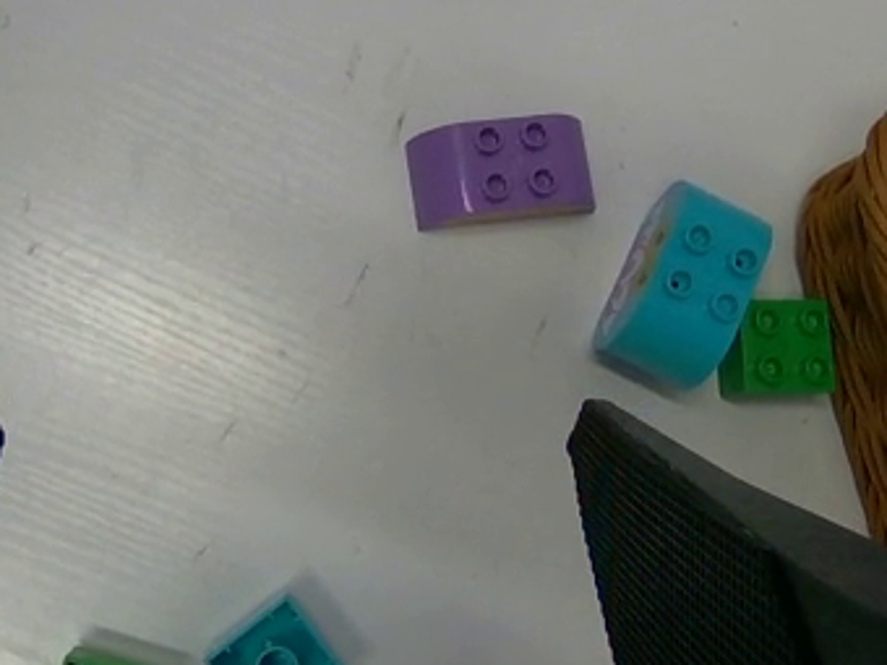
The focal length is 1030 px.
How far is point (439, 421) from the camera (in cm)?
33.8
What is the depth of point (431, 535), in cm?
33.1
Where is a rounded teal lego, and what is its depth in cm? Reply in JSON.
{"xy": [697, 259], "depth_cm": 31.8}
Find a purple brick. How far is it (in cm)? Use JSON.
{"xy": [507, 168], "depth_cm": 33.6}
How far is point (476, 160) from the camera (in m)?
0.335
